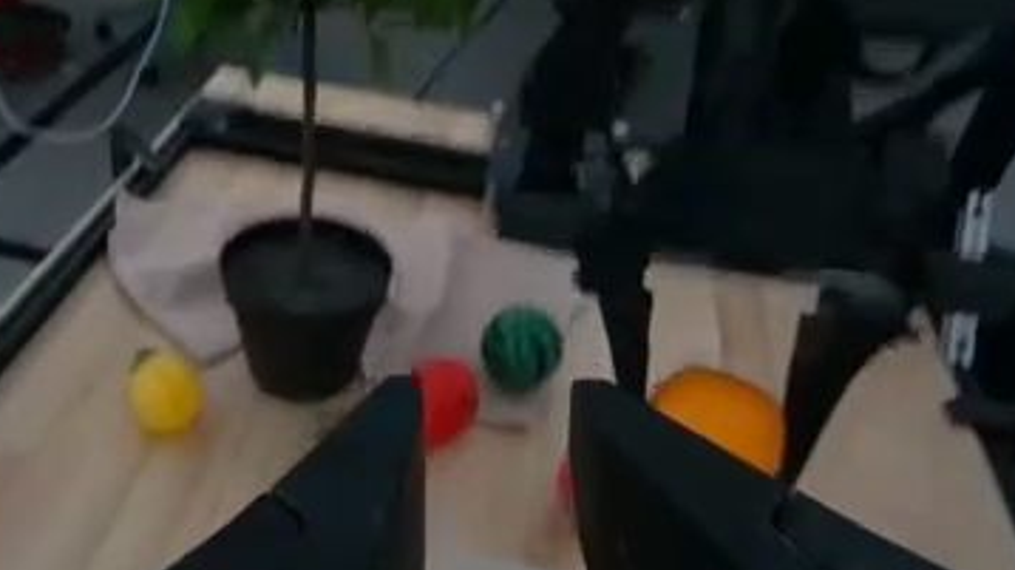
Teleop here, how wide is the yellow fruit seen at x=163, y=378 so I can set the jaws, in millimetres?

Roughly 48 millimetres.

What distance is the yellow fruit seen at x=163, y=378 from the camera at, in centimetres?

61.5 centimetres from the camera.

